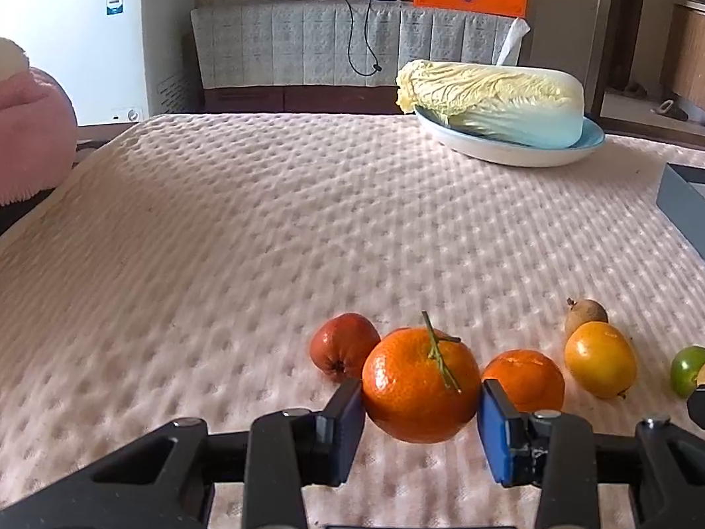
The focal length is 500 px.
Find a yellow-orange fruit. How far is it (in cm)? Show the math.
Position in the image: (599, 358)
Edge pixels: (577, 384), (625, 336)
Span in the image = √((625 − 577)² + (384 − 336)²) = 68 px
Physical span ≈ 3.2 cm
Depth = focal length × physical span / span in the image = 500 × 3.2 / 68 = 23.5 cm
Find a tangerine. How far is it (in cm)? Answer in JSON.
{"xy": [523, 380], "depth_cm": 19.7}
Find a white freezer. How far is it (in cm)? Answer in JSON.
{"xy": [85, 12], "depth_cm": 124.0}
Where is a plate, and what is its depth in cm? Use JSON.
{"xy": [509, 151], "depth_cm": 43.5}
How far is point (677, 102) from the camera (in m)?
3.10
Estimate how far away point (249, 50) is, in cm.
163.0
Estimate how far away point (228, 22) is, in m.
1.56
